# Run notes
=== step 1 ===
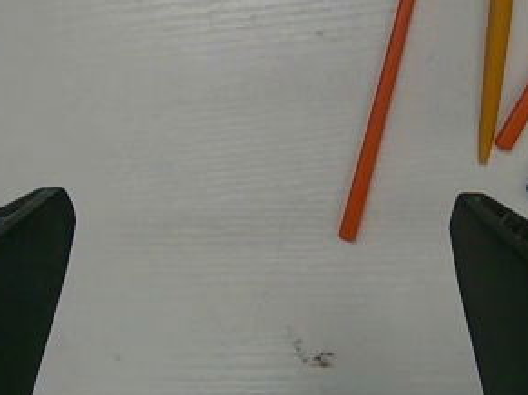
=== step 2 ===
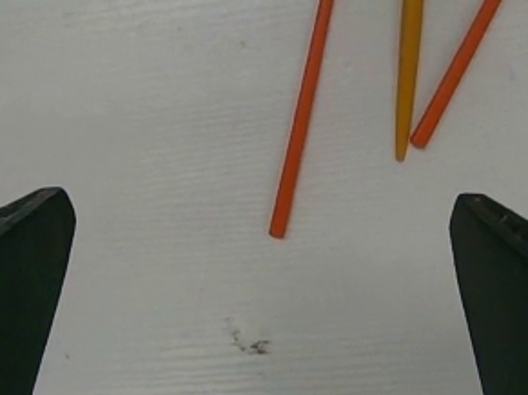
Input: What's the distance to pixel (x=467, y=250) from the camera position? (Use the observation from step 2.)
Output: 14.1 centimeters
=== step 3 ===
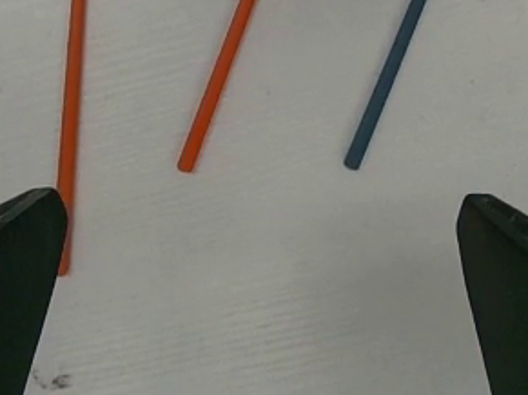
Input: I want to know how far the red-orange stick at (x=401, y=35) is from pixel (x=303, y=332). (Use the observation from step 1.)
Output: 12.4 centimeters
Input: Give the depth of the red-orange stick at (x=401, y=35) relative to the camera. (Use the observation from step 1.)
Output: 27.2 centimeters
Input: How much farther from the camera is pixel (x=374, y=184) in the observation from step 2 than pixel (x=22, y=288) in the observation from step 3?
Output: 16.7 centimeters
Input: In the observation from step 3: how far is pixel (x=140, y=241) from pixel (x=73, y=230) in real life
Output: 2.9 centimeters
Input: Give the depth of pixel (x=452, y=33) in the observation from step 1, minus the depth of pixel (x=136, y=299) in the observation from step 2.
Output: -4.4 centimeters
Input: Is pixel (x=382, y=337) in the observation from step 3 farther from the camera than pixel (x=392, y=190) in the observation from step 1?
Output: yes
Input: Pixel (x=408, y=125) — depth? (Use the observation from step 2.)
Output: 29.4 centimeters
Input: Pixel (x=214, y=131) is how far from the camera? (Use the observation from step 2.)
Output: 30.1 centimeters
